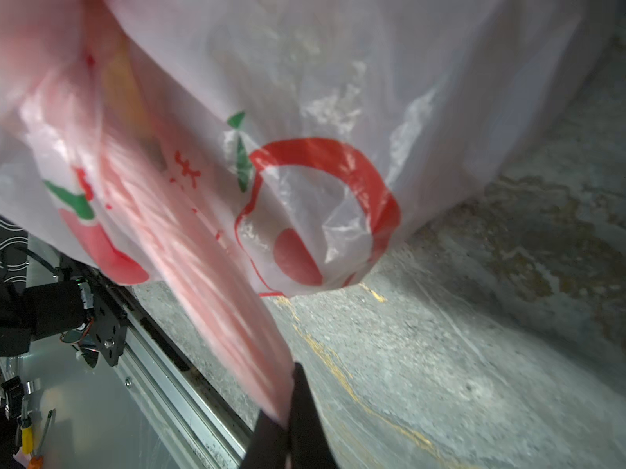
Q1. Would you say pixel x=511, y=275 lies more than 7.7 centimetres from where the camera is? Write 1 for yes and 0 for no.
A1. 1

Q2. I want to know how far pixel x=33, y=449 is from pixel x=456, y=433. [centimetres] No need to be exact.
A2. 87

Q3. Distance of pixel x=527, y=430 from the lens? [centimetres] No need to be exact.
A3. 13

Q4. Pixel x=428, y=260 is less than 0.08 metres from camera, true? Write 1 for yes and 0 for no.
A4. 0

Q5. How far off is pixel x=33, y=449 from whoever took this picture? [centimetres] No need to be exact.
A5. 53

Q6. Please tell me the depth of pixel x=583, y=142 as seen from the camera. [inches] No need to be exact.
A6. 4

